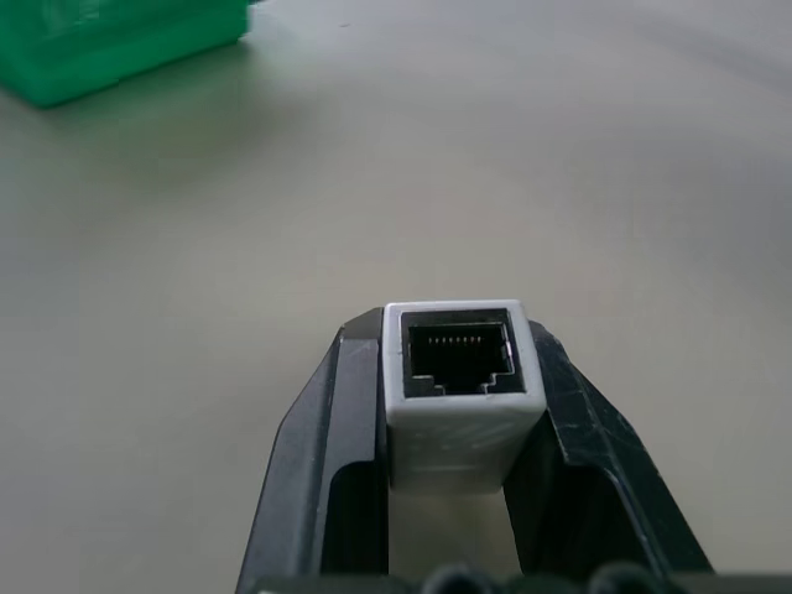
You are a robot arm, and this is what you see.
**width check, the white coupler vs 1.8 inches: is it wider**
Nope.

